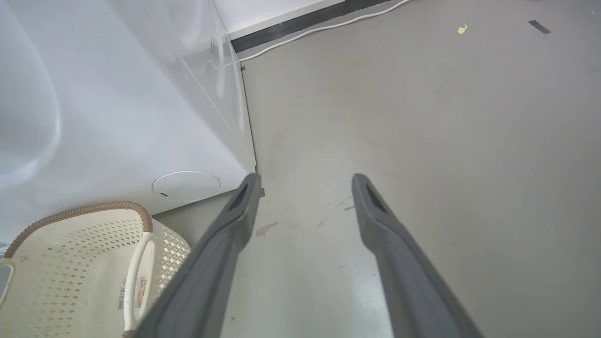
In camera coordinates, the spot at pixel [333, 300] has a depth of 36.3 cm.
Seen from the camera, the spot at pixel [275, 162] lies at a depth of 52.4 cm.
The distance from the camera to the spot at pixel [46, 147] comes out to 28.6 cm.
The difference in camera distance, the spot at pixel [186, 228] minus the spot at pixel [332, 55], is -18.7 cm.
